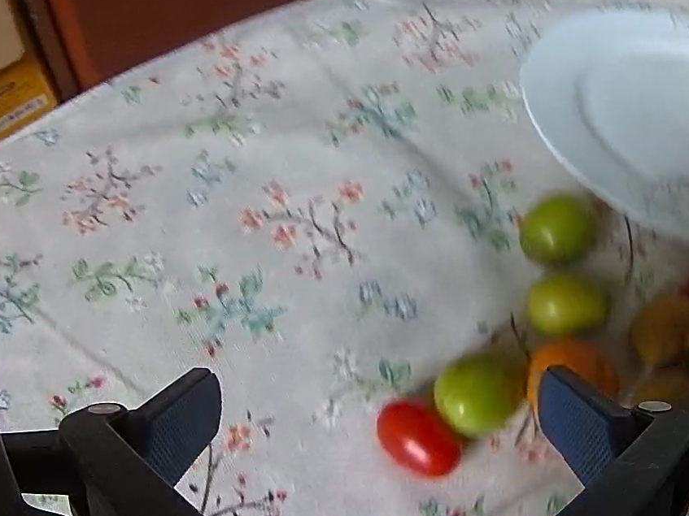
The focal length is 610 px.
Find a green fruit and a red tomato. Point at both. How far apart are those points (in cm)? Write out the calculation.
Green fruit: at (477, 393), depth ≈ 18.2 cm
Red tomato: at (418, 440), depth ≈ 18.3 cm
Gap in the image plane ≈ 2.4 cm
Depth gap = 18.3 - 18.2 = 0.1 cm
Total distance = sqrt(gap in the image plane^2 + depth gap^2) = sqrt(2.4^2 + 0.1^2) = 2.4 cm
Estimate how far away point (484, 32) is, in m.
0.351
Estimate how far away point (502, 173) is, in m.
0.280
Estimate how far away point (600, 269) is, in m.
0.243
